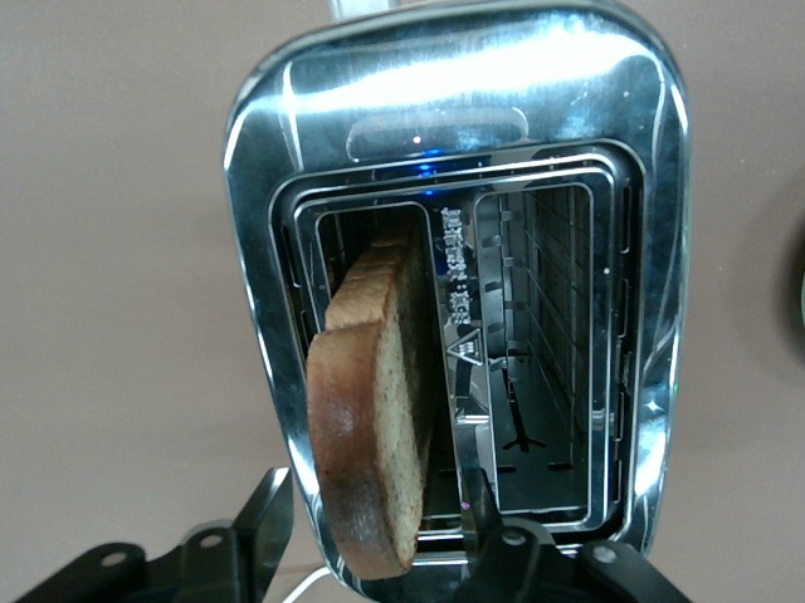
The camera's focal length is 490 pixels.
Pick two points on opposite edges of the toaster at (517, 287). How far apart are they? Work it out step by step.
Real span ≈ 15.0 cm
Endpoints: (257, 335), (687, 256)
Span in the image = √((687 − 257)² + (335 − 256)²) = 437 px
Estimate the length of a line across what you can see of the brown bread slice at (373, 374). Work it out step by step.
Real span ≈ 12.1 cm
Endpoints: (373, 244), (373, 578)
Span in the image = 578 − 244 = 334 px
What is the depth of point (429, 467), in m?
0.20
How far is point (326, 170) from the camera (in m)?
0.15
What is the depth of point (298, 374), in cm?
18.0
